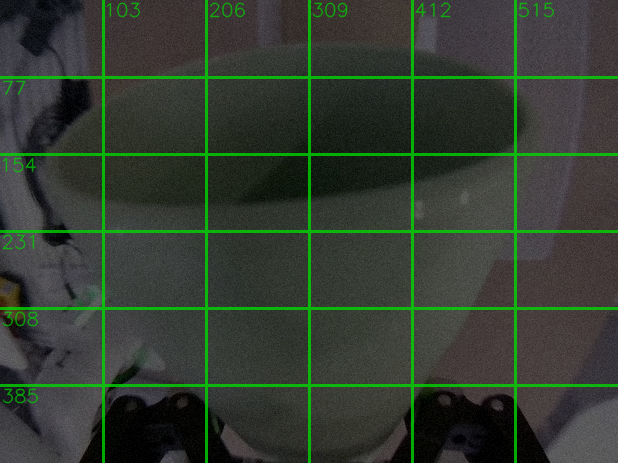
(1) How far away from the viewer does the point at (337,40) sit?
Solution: 9.2 inches
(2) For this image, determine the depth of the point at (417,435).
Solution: 3.2 inches
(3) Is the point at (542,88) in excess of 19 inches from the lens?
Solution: no
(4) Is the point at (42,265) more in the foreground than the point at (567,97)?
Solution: no
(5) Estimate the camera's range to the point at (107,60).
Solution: 9.6 inches
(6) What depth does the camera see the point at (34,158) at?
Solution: 16.7 inches
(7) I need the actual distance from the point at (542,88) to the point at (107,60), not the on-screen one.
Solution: 15.0 inches
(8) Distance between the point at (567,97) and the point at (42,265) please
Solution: 31.2 inches
